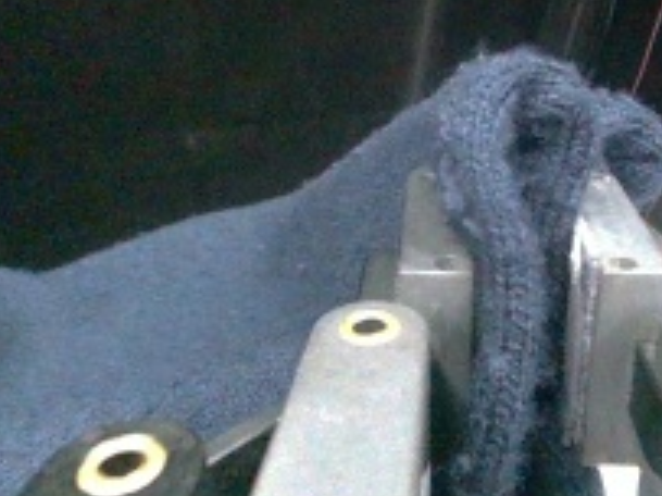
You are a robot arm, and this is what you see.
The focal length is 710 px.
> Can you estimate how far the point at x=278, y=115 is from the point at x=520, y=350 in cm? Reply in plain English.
It comes to 101.2 centimeters.
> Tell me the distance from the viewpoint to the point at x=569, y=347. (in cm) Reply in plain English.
About 8.4 centimeters.
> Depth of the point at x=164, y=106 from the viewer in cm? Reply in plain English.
About 96.4 centimeters from the camera.
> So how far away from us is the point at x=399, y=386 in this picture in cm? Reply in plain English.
Maybe 6.6 centimeters.
